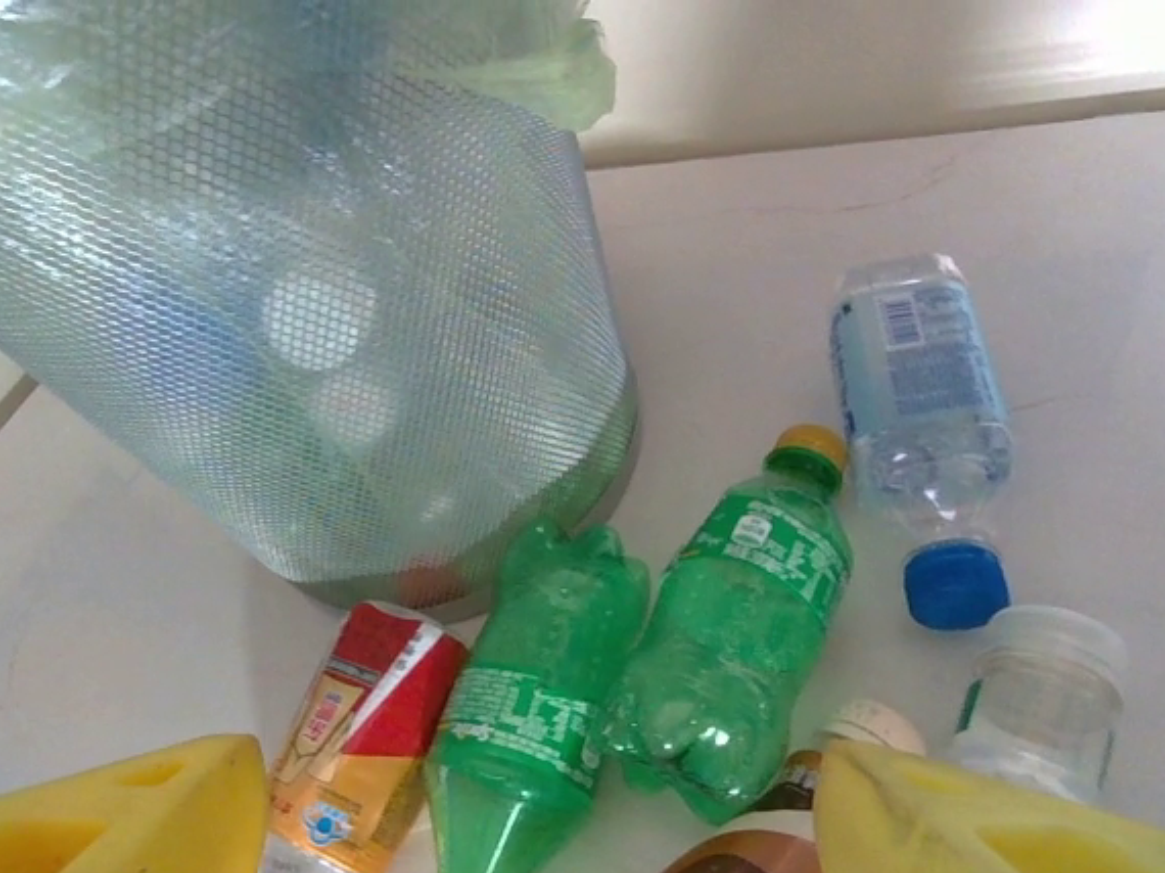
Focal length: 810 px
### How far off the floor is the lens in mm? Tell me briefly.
The camera is 299 millimetres above the floor.

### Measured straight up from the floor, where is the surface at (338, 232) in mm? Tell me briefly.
Measured up from the floor, the surface at (338, 232) is at 198 millimetres.

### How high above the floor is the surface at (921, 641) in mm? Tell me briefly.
Measured up from the floor, the surface at (921, 641) is at 0 millimetres.

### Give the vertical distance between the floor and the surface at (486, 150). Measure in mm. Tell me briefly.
Measured up from the floor, the surface at (486, 150) is at 191 millimetres.

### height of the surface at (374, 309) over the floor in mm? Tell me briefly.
Relative to the floor, the height of the surface at (374, 309) is 171 millimetres.

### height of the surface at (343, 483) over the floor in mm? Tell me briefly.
Relative to the floor, the height of the surface at (343, 483) is 110 millimetres.

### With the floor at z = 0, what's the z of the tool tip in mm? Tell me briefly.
The fingertips are 209 millimetres off the floor.

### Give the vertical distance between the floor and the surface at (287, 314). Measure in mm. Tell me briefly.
The surface at (287, 314) is 183 millimetres above the floor.

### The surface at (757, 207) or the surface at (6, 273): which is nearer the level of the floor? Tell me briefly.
Of the surface at (757, 207) and the surface at (6, 273), the surface at (757, 207) is lower.

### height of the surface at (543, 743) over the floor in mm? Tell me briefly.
Measured up from the floor, the surface at (543, 743) is at 53 millimetres.

